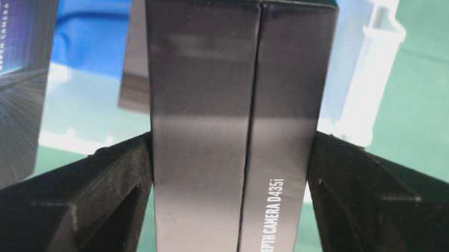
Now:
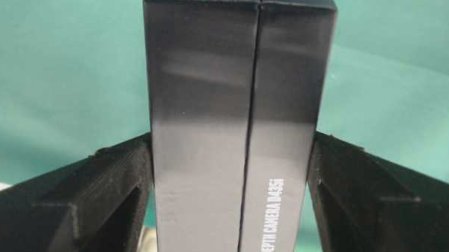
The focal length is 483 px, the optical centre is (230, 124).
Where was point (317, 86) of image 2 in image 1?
moved
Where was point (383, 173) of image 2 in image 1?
on the gripper
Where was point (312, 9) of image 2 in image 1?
moved
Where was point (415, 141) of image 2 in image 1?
out of view
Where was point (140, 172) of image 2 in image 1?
on the gripper
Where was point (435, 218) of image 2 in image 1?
on the gripper
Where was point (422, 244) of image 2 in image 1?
on the gripper
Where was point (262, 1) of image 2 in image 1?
moved
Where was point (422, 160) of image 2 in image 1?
out of view
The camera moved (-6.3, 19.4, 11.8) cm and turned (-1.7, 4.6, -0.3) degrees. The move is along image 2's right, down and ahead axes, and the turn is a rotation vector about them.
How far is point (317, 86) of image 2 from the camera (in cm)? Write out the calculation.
Match in image 1: it moved, so can't triangulate
Depth by eye ≈ 12.7 cm
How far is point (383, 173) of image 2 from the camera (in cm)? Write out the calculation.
Match in image 1: it moves with the camera, so can't triangulate
Depth by eye ≈ 11.0 cm
